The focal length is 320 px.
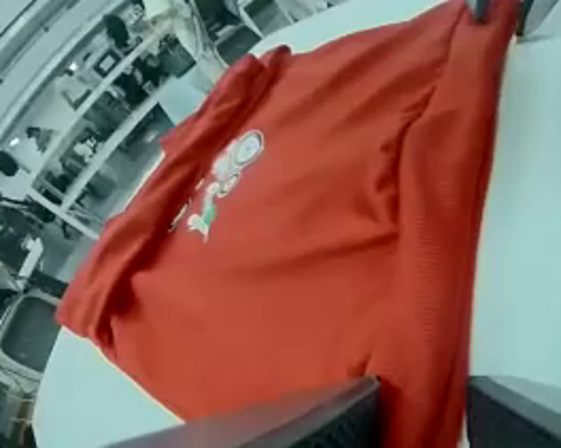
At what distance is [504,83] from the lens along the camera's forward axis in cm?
16.3

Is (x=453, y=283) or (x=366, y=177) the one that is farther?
(x=366, y=177)

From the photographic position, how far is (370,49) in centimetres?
26.0

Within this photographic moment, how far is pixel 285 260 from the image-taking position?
0.645 feet

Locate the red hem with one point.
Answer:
(411,408)

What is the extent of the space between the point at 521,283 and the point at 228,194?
251 mm

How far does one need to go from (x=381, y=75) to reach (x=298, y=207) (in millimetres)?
127

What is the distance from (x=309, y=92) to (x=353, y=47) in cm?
6.6

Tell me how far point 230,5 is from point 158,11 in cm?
42.4

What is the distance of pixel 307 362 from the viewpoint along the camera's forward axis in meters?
0.156

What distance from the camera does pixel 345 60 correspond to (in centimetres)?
28.8

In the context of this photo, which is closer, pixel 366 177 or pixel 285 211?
pixel 366 177

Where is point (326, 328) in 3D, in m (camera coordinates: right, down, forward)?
(0.020, 0.052, 0.158)

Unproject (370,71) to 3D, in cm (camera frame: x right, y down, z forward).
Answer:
(6.8, -13.1, 25.0)

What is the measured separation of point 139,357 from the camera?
0.268 m

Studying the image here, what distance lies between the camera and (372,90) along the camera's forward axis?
0.752ft

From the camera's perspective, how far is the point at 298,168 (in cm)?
24.2

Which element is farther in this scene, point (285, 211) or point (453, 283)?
point (285, 211)
